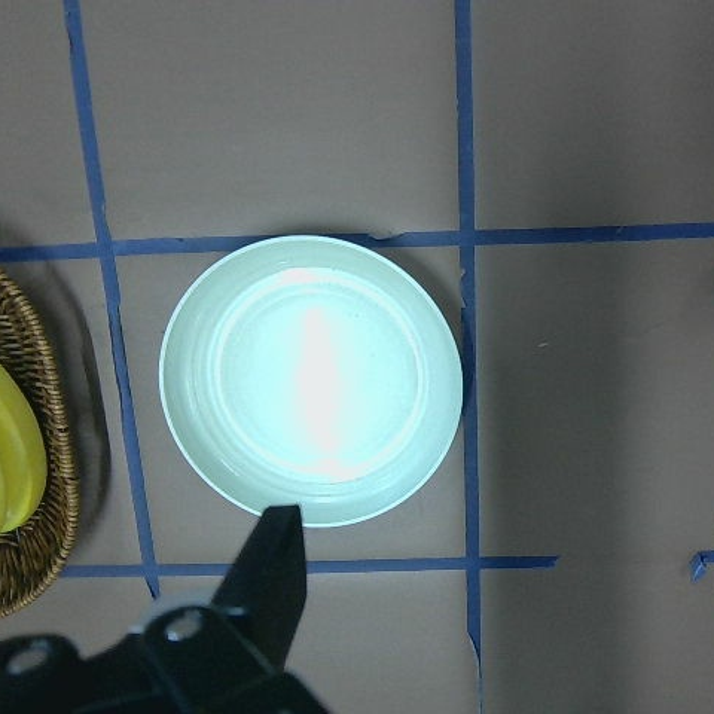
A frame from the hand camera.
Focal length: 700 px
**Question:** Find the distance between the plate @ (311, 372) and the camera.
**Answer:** 46.8cm

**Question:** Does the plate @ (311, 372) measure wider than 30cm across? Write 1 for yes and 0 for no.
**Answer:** 0

